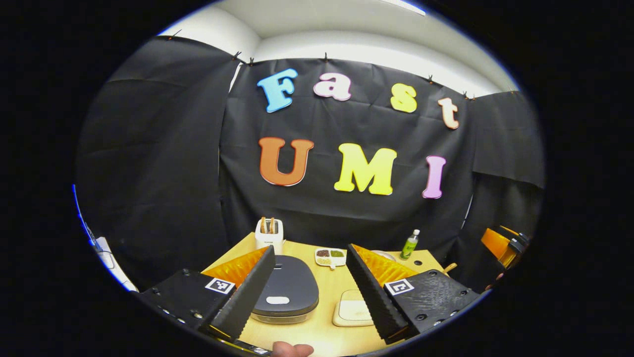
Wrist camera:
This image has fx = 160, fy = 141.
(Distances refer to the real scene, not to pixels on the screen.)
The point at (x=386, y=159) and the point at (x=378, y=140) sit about 134 mm from each other.
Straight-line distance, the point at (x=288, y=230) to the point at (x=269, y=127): 699 mm.
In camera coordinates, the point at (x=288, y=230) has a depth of 894 mm.
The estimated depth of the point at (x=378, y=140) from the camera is 812 mm.
